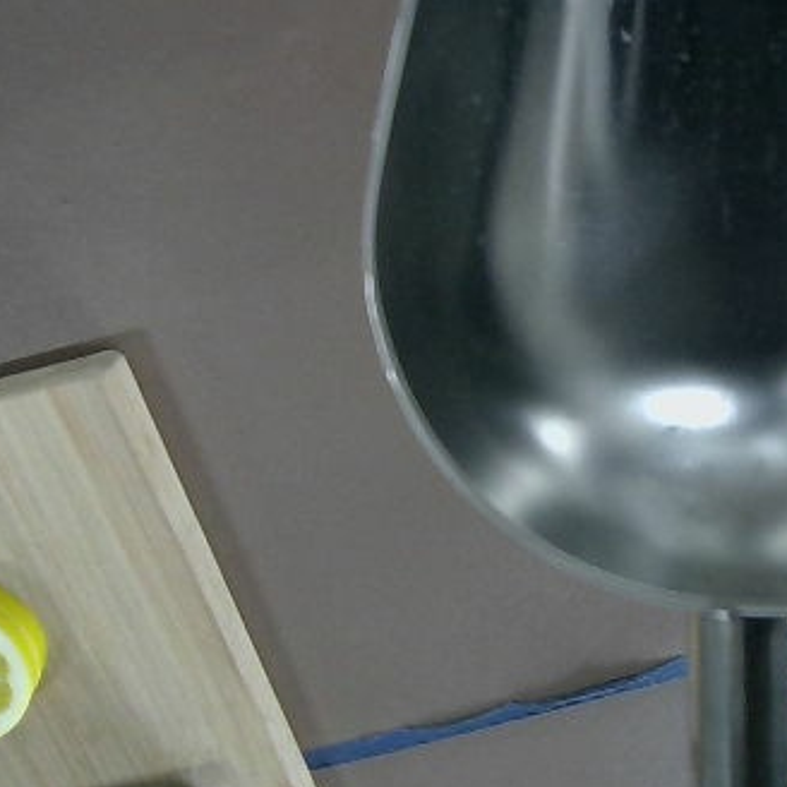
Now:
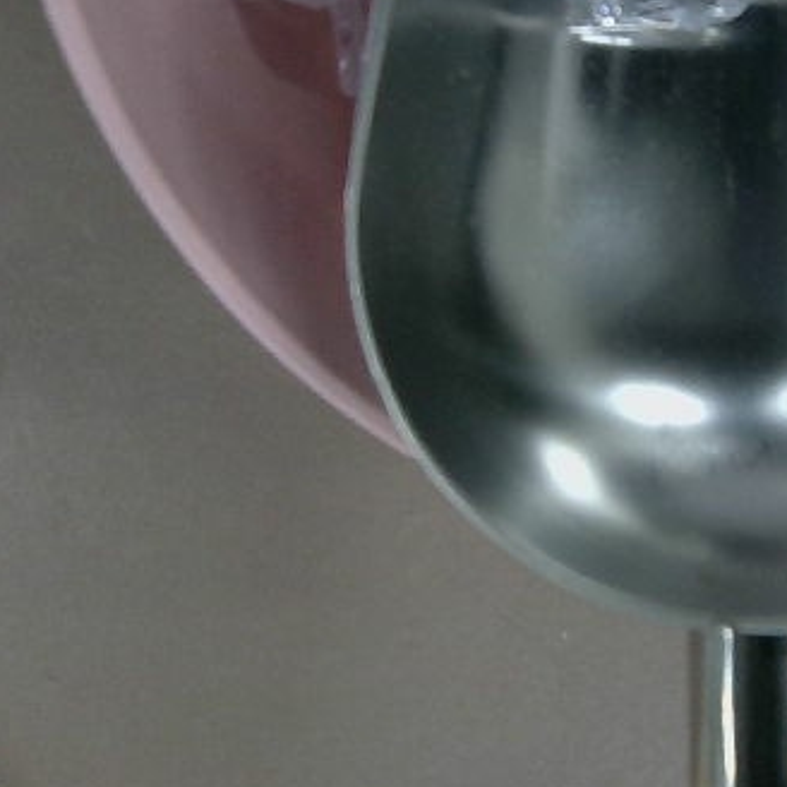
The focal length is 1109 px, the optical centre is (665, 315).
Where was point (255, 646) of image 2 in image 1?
[199, 152]
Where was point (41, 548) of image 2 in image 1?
[26, 99]
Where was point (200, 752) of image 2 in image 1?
[181, 240]
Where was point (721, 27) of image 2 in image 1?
out of view
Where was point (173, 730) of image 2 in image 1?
[158, 227]
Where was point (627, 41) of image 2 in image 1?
out of view
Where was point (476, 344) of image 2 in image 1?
moved
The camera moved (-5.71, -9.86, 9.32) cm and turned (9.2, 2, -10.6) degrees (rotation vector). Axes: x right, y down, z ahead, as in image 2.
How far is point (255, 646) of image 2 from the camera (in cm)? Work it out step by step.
Same point in image 1: (199, 152)
Lens distortion: small
Corrected for the turn = (199, 152) rotated by (-9.2, -2, 10.6) degrees = (183, 243)
Shift in y = 243 − 646 = -403 px
Pixels from centre = 243 − 315 = -72 px
Depth = (focal length × move down − pixels from centre × move ahead) ÷ shift = (1109 × (-9.86) − (-72) × 9.32) ÷ (-403) = (-10934.74 − (-671.04)) ÷ (-403) = -10263.7 ÷ (-403) = 25.5 cm
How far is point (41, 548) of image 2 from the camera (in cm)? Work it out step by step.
Same point in image 1: (26, 99)
Lens distortion: small
Corrected for the turn = (26, 99) rotated by (-9.2, -2, 10.6) degrees = (26, 160)
Shift in y = 160 − 548 = -388 px
Pixels from centre = 160 − 315 = -155 px
Depth = (focal length × move down − pixels from centre × move ahead) ÷ shift = (1109 × (-9.86) − (-155) × 9.32) ÷ (-388) = (-10934.74 − (-1444.6)) ÷ (-388) = -9490.14 ÷ (-388) = 24.5 cm
